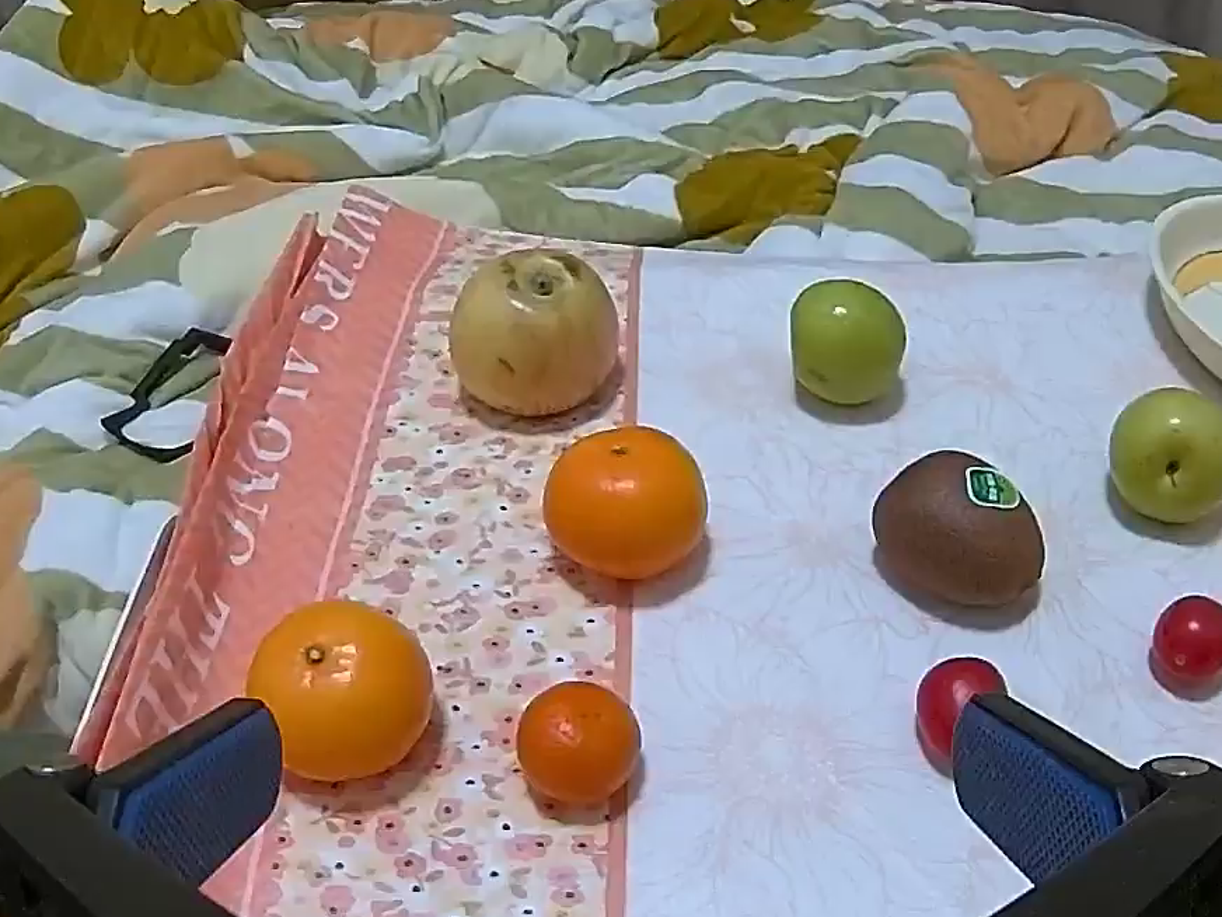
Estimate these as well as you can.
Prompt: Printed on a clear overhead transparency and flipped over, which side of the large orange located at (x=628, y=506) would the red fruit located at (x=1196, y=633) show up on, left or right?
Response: left

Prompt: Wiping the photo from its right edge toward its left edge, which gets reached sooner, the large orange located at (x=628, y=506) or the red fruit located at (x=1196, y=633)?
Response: the red fruit

